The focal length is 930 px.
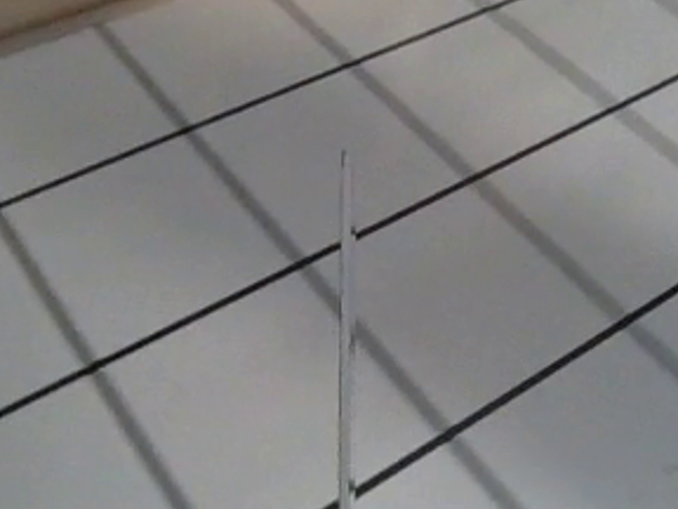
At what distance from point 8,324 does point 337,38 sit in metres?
0.240

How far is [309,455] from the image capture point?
34.8 cm

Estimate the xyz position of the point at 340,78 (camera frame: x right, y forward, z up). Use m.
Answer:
(0.000, 0.491, 0.092)

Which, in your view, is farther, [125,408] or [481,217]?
[481,217]

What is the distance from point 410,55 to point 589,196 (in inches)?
5.05

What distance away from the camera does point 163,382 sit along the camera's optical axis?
36.4cm

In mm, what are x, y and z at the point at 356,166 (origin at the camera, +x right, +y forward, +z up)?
(8, 449, 42)

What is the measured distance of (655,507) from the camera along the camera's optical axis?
0.345m

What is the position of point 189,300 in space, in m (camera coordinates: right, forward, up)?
(-0.063, 0.390, -0.019)

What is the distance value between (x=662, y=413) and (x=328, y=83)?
0.233 meters

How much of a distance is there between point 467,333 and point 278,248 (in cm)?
9.0

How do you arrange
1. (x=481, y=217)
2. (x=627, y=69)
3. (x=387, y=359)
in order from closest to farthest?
(x=387, y=359)
(x=481, y=217)
(x=627, y=69)

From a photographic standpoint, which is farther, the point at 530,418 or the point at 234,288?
the point at 234,288

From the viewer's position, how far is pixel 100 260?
15.74 inches

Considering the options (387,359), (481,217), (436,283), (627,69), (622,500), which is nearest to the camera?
(622,500)

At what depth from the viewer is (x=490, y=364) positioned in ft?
1.250

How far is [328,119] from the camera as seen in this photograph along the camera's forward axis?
1.540ft

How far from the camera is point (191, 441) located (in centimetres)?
34.8

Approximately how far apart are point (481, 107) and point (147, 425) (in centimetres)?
24.2

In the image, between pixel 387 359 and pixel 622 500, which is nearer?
pixel 622 500

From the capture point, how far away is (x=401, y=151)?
45.8 centimetres

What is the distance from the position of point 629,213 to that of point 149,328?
0.754 ft

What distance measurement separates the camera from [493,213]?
1.432 ft
